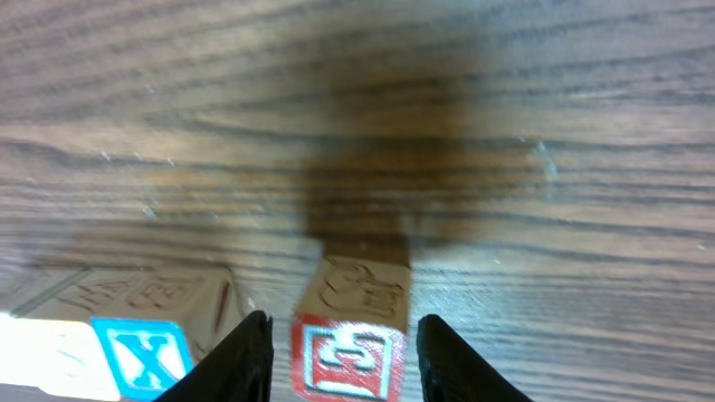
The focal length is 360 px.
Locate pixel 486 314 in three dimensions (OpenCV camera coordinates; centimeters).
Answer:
(4.3, 3.7, 11.7)

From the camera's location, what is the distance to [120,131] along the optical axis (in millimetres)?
117

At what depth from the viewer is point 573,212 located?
0.101m

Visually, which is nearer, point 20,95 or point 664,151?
point 664,151

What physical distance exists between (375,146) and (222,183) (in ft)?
0.168

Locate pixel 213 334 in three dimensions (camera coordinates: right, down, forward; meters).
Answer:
(-0.045, 0.043, 0.115)

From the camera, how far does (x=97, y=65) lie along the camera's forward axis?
0.111 metres

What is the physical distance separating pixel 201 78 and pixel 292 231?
0.054 meters

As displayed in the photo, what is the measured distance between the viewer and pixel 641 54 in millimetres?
86

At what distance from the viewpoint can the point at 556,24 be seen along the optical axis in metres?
0.087

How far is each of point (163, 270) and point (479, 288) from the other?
11.0cm

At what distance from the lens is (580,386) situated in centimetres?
12.0

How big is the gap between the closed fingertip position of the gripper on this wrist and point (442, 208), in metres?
0.043

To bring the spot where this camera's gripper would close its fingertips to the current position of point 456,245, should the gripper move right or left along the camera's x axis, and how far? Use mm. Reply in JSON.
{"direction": "right", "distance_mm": 31}

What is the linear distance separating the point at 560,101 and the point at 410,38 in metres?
0.042

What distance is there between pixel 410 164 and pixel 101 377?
117mm

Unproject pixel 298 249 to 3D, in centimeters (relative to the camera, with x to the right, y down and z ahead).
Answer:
(-1.8, 1.7, 12.0)

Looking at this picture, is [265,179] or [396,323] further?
[265,179]

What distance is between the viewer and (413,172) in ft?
0.345

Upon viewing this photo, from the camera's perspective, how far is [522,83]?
0.092 metres

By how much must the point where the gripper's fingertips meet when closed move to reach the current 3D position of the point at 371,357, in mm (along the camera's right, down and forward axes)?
(4, 5, -5)

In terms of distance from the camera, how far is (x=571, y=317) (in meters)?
0.112

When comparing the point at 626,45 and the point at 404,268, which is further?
the point at 404,268

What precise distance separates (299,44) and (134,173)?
7.2cm

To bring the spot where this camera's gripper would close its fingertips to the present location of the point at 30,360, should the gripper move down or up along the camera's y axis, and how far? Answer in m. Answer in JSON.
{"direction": "down", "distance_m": 0.017}
